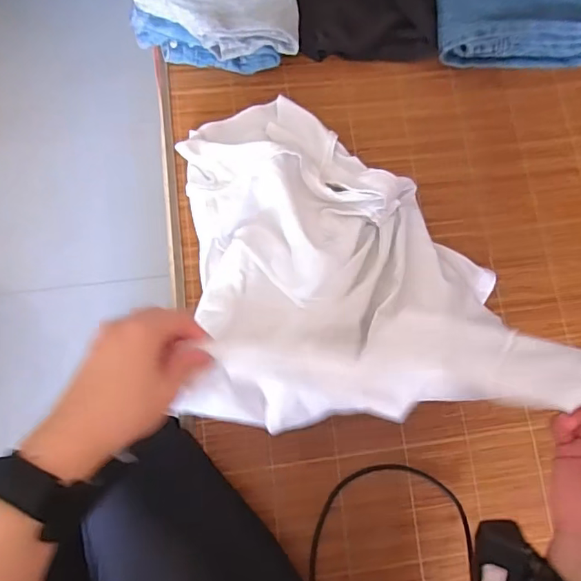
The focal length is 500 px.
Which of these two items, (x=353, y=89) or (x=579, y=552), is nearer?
(x=579, y=552)

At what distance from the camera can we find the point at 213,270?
22.28 inches

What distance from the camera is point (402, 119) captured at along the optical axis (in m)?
0.651

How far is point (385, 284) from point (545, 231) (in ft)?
0.760

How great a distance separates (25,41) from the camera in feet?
4.129

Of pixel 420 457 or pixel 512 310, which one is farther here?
pixel 512 310

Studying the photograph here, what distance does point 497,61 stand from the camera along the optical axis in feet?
2.187

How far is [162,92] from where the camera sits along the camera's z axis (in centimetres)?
65.5

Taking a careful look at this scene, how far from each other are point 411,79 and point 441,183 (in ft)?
0.471

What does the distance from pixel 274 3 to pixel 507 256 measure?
0.400 meters

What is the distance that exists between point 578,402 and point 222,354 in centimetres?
24.5

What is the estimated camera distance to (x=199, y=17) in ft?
1.890

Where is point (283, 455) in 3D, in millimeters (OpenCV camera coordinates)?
(-6, 175, 517)

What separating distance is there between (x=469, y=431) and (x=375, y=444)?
0.342 ft

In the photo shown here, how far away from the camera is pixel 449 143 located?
0.646 meters

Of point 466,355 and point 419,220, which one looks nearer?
point 466,355

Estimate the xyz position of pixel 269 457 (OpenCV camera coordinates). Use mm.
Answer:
(-21, 177, 517)

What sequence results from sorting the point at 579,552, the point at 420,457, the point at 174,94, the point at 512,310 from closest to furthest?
the point at 579,552, the point at 420,457, the point at 512,310, the point at 174,94

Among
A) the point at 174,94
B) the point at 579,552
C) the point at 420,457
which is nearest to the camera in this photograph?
the point at 579,552

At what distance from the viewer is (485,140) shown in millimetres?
645

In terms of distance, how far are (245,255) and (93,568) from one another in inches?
13.18

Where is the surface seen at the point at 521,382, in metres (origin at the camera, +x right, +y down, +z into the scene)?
(0.148, 0.059, 0.307)

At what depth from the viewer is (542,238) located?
595 millimetres
